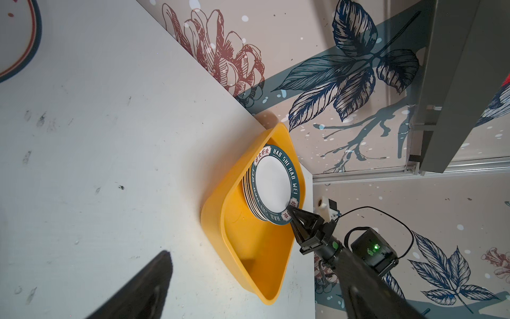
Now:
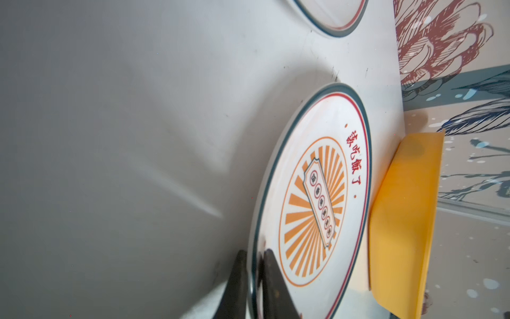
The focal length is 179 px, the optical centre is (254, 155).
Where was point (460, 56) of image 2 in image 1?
[254, 68]
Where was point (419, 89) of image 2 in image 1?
[251, 96]
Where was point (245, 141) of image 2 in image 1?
out of view
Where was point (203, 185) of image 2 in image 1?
out of view
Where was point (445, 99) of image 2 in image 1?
[273, 99]
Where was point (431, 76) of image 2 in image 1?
[250, 85]
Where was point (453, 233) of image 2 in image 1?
[347, 199]
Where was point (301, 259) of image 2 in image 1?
out of view
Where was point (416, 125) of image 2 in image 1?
[273, 122]
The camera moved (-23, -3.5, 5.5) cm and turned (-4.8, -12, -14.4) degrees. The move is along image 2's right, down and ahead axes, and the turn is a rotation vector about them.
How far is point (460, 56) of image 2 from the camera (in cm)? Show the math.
Same point in image 1: (254, 68)
Lens distortion: small, but non-square pixels can throw off triangulation
Depth ≈ 31.2 cm
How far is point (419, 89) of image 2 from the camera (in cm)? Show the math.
Same point in image 1: (251, 96)
Lens distortion: small
Corrected for the turn = (251, 96) rotated by (4.8, 12, 14.4) degrees = (307, 83)
Disparity in x = 307 - 419 = -112 px
Pixels from centre = 307 - 254 = 53 px
Depth = (focal length · move right - pixels from centre · move ahead) / disparity = (179 · (-23) - 53 · 5.5) / (-112) = (-4117 - 291.5) / (-112) = -4408.5 / (-112) = 39.4 cm
